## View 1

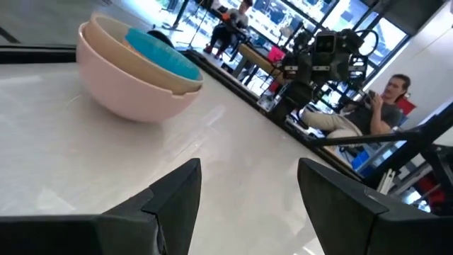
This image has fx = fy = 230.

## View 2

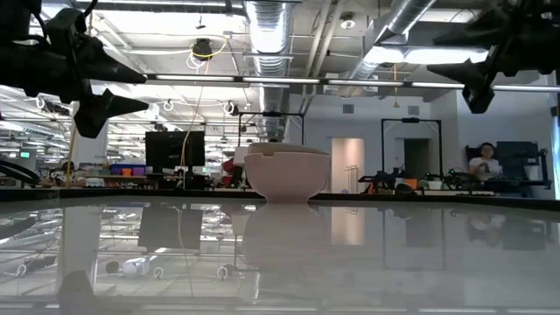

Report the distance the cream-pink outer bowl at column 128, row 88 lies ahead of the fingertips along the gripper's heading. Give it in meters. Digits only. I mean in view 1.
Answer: 0.180
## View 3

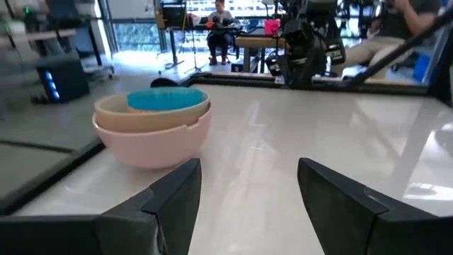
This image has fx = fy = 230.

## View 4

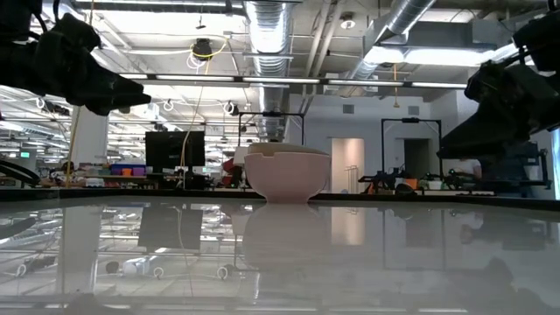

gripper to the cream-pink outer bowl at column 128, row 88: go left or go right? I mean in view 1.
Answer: left
